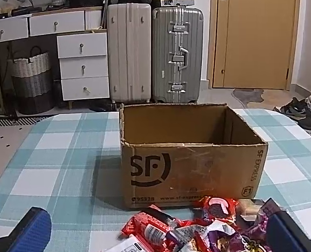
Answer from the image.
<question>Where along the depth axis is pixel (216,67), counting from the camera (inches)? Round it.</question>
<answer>116 inches from the camera.</answer>
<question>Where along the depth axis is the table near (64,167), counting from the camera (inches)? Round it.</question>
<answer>23 inches from the camera.</answer>
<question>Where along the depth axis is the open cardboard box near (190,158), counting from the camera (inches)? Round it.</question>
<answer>16 inches from the camera.</answer>
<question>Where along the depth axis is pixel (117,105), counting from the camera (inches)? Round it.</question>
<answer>92 inches from the camera.</answer>
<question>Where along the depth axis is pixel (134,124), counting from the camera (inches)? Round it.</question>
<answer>23 inches from the camera.</answer>
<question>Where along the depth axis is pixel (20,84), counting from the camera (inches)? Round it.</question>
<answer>84 inches from the camera.</answer>
